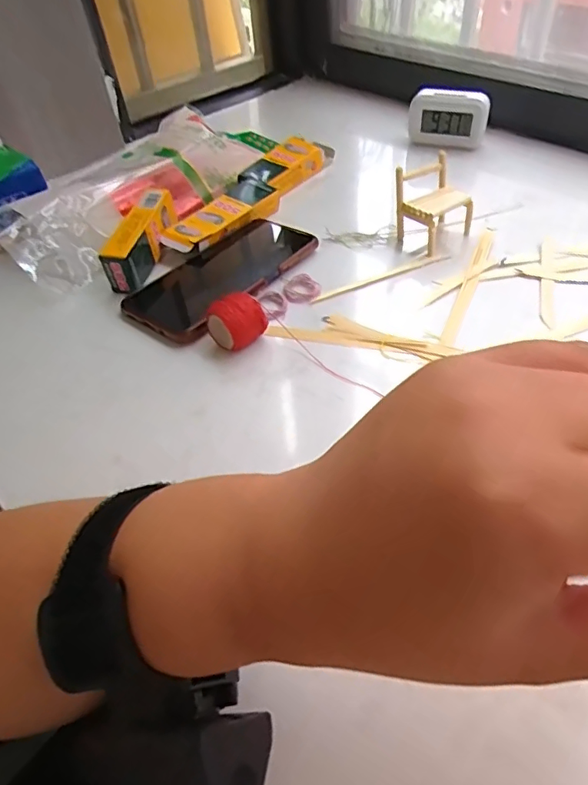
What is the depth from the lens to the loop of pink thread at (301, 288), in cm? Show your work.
Edge pixels: (282, 288), (321, 288)
Physical size parallel to the image plane ≈ 3.1 cm
Size in the image = 321 − 282 = 39 px
Focal length ≈ 530 px
Distance from the camera = focal length × physical size / size in the image = 530 × 3.1 / 39 = 42.1 cm
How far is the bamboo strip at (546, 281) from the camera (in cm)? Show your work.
Edge pixels: (545, 239), (547, 328)
Physical size parallel to the image plane ≈ 7.0 cm
Size in the image = √((547 − 545)² + (328 − 239)²) = 89 px
Distance from the camera = focal length × physical size / size in the image = 530 × 7.0 / 89 = 41.7 cm
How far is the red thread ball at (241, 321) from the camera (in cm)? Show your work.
Edge pixels: (210, 335), (263, 308)
Physical size parallel to the image plane ≈ 4.3 cm
Size in the image = √((263 − 210)² + (335 − 308)²) = 59 px
Distance from the camera = focal length × physical size / size in the image = 530 × 4.3 / 59 = 38.6 cm
